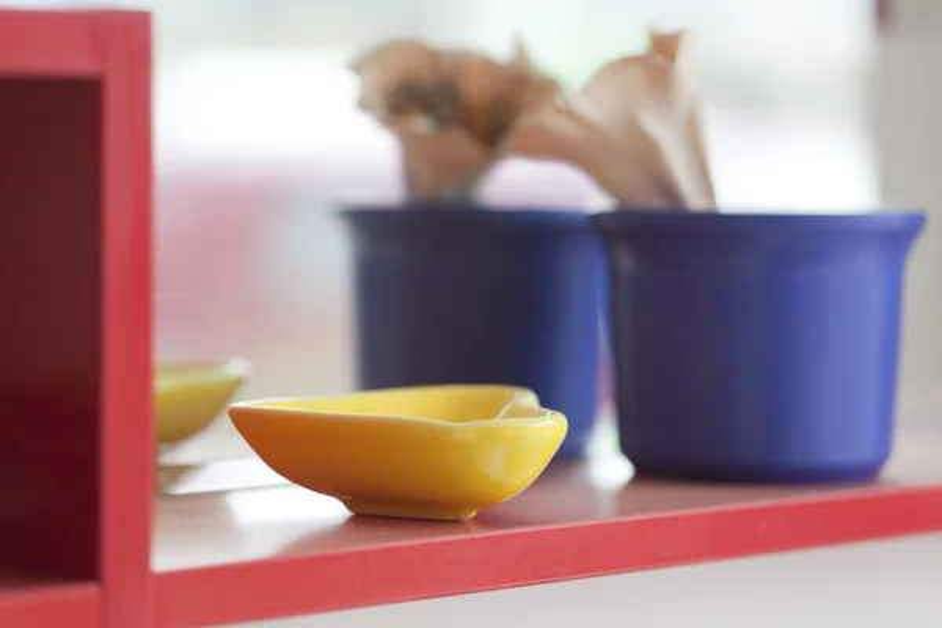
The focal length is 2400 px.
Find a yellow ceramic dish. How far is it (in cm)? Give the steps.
Position in the image: (408, 446)
Edges: (248, 443), (556, 449)
Apparent span = sqrt((556 - 248)**2 + (449 - 443)**2) = 308 px
Physical span ~ 9.4 cm
Distance = focal length * physical span / apparent span = 2400 * 9.4 / 308 = 73.2 cm
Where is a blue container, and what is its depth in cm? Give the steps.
Position in the image: (755, 341)
Edges: (614, 341), (897, 341)
Apparent span = 897 - 614 = 283 px
Physical span ~ 9.6 cm
Distance = focal length * physical span / apparent span = 2400 * 9.6 / 283 = 81.4 cm
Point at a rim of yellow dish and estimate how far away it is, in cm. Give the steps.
Position in the image: (500, 419)
Edges: (230, 407), (565, 419)
Apparent span = sqrt((565 - 230)**2 + (419 - 407)**2) = 335 px
Physical span ~ 10.9 cm
Distance = focal length * physical span / apparent span = 2400 * 10.9 / 335 = 78.1 cm
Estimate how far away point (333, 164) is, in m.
0.950
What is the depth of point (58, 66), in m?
0.628
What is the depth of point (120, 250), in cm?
63.9
